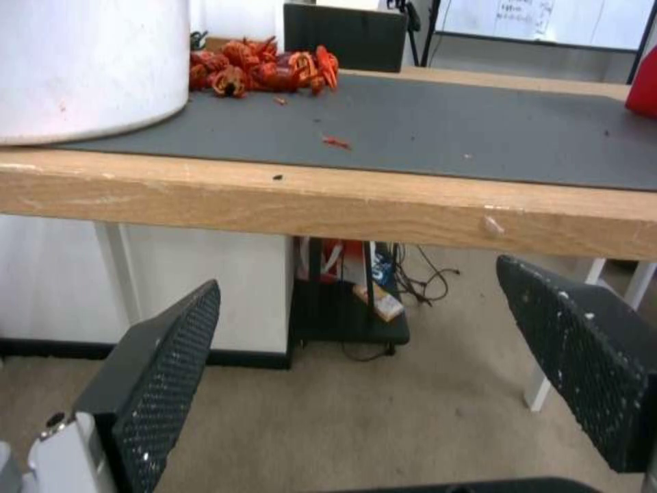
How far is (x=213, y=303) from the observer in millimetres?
115

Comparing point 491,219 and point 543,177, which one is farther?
point 543,177

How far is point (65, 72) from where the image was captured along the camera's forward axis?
0.641 ft

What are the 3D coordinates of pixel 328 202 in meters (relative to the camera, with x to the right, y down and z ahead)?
(0.001, -0.020, 0.190)

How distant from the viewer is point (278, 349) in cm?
111.7

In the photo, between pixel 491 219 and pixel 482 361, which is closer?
pixel 491 219

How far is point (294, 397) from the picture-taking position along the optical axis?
1063mm

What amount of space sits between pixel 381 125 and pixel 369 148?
6.2cm

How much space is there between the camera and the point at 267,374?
3.682 ft

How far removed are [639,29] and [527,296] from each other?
3.539 meters

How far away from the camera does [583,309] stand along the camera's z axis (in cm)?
8.1

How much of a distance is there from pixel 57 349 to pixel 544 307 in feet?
4.766

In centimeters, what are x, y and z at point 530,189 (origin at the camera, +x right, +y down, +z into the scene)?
(12.9, -2.9, 21.2)

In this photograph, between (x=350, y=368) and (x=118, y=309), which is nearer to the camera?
(x=118, y=309)

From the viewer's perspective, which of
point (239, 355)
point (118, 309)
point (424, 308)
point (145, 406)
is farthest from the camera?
point (424, 308)

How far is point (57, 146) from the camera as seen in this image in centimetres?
21.2

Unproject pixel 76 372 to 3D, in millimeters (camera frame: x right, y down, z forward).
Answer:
(-838, 305, 1105)

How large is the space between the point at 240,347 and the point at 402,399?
54.7 centimetres

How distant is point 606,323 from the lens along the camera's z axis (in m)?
0.077

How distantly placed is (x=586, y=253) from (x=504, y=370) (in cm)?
117.2

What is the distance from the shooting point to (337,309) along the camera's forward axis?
126.1 cm

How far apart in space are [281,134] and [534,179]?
0.600 feet

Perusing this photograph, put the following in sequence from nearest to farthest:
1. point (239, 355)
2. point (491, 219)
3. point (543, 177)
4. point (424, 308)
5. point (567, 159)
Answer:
point (491, 219) < point (543, 177) < point (567, 159) < point (239, 355) < point (424, 308)
